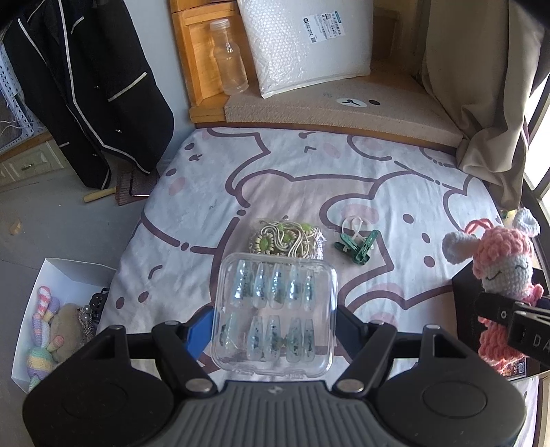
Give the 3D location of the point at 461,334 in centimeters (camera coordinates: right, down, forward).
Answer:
(25.3, 12.2, 26.6)

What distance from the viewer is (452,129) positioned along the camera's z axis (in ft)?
1.383

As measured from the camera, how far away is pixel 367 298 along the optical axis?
0.307m

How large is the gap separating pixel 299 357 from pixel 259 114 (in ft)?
1.462

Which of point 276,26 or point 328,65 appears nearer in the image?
point 276,26

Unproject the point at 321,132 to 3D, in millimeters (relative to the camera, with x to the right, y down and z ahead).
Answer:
(90, -217, 464)

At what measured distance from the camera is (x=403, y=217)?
36.6 centimetres

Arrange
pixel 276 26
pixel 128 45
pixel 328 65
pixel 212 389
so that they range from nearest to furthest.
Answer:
pixel 212 389 < pixel 128 45 < pixel 276 26 < pixel 328 65

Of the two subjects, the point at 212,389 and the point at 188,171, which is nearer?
the point at 212,389

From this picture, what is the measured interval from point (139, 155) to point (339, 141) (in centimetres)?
38.9

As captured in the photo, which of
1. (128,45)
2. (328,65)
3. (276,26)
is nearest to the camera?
(128,45)

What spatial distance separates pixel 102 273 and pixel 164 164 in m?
0.267

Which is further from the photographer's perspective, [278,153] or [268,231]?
[278,153]

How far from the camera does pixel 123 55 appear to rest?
0.885 feet

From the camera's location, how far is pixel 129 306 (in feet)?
1.007

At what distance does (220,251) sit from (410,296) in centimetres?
26.2

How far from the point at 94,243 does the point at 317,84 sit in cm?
61.6

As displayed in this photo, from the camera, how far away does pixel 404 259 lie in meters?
0.330

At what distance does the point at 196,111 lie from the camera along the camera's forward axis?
0.444 meters

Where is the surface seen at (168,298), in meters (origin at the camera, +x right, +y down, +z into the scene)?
(-0.138, 0.070, 0.313)

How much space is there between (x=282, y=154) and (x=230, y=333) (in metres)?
0.372

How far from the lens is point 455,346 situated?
0.068m

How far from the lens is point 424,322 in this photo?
28.7 centimetres
